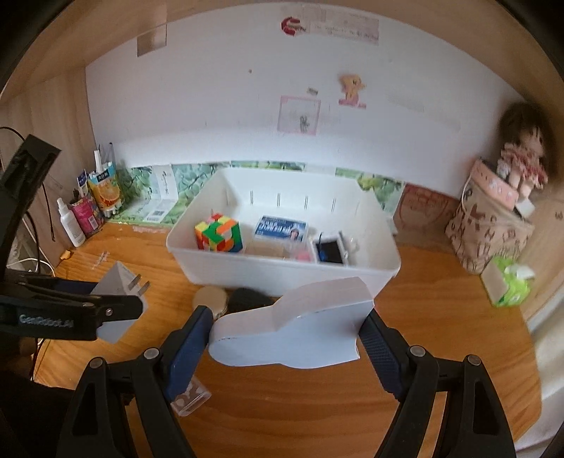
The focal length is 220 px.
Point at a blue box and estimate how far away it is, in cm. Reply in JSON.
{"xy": [281, 227], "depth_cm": 37.3}
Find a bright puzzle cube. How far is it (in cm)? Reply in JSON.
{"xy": [219, 237], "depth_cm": 31.9}
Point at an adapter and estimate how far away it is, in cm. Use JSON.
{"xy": [118, 282], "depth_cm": 13.9}
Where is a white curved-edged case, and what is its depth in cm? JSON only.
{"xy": [293, 331], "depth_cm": 9.6}
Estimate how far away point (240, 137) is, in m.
0.385
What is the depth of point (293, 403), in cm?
20.7
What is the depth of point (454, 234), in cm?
41.2
